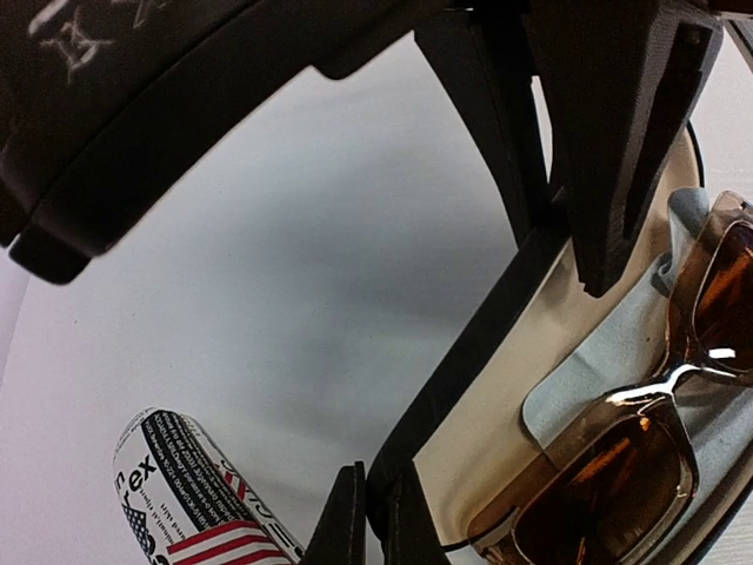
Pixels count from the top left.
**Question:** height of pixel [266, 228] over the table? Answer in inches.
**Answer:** 0.0 in.

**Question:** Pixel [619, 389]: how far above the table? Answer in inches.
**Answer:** 1.5 in.

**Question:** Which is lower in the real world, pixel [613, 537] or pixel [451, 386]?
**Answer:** Pixel [613, 537].

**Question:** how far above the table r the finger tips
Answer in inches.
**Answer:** 2.5 in.

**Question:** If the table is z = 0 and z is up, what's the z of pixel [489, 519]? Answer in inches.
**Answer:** 1.8 in.

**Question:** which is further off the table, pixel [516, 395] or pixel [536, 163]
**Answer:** Pixel [536, 163].

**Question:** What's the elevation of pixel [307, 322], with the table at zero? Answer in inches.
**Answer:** 0.0 in.

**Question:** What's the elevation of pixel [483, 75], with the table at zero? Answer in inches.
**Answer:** 4.1 in.

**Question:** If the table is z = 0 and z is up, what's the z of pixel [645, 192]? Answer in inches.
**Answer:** 2.8 in.

